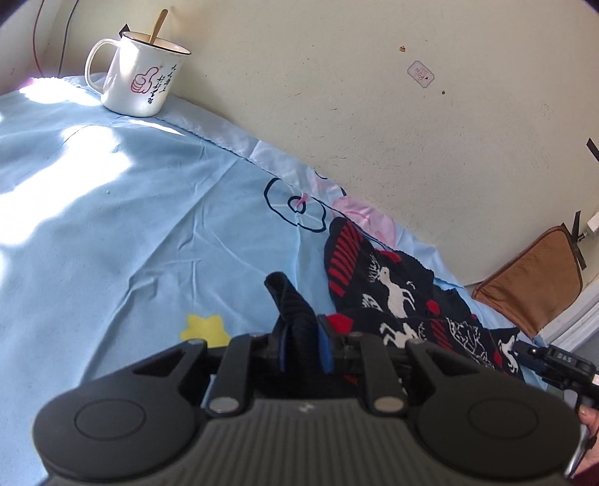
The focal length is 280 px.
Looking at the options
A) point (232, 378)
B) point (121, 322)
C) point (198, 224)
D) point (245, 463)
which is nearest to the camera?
point (245, 463)

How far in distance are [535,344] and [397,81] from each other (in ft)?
2.411

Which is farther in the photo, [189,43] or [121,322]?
[189,43]

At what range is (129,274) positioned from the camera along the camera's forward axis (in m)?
0.131

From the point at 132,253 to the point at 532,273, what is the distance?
64.5cm

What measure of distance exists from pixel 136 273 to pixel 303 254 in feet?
0.464

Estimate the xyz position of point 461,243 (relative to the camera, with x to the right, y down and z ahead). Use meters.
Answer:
(0.271, -0.023, 0.435)

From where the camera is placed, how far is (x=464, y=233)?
423 millimetres

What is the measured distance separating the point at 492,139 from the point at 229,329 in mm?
419

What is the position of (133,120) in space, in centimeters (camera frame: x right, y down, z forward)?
(-18.3, -14.4, 22.8)

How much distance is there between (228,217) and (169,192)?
0.052 metres

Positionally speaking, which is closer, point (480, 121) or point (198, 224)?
point (198, 224)

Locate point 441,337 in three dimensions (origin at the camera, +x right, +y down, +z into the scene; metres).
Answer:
(0.127, 0.075, 0.233)

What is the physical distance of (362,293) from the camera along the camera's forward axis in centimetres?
21.4

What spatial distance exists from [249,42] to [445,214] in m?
0.381

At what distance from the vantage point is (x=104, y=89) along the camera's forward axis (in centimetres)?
20.8

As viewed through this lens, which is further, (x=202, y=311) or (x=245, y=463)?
(x=202, y=311)

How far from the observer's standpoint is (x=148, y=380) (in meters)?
0.063

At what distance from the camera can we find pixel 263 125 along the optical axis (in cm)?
34.0

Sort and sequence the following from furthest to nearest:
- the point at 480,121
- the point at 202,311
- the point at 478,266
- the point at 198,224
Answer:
the point at 478,266, the point at 480,121, the point at 198,224, the point at 202,311

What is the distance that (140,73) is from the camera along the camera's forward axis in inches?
8.02

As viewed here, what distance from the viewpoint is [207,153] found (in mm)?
251

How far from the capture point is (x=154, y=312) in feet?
0.417
